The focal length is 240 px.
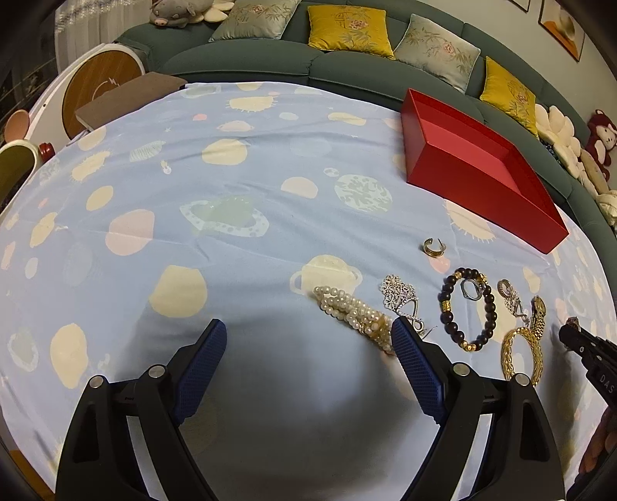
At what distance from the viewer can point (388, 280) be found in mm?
152

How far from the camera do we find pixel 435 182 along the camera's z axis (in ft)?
0.67

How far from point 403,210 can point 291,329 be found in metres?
0.14

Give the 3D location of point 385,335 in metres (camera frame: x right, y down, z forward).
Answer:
(0.042, 0.043, 0.125)

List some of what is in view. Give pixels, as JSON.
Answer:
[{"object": "gold bangle", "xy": [521, 355]}, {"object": "gold watch", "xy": [538, 314]}, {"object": "pearl bracelet", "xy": [357, 314]}]

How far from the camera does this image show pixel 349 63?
2.183ft

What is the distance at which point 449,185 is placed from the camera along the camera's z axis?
7.89 inches

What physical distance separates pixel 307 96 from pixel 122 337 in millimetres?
380

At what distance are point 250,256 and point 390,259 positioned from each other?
95mm

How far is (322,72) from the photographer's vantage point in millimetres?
673

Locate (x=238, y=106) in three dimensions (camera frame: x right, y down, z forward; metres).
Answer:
(-0.098, -0.210, 0.270)

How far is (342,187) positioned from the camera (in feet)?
0.65

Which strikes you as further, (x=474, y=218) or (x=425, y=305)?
(x=474, y=218)

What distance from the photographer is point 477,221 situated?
0.670 ft

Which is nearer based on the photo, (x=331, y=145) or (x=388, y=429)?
(x=388, y=429)

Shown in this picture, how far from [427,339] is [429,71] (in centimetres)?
130.2

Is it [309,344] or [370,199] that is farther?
[370,199]

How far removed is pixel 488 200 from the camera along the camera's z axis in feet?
0.63
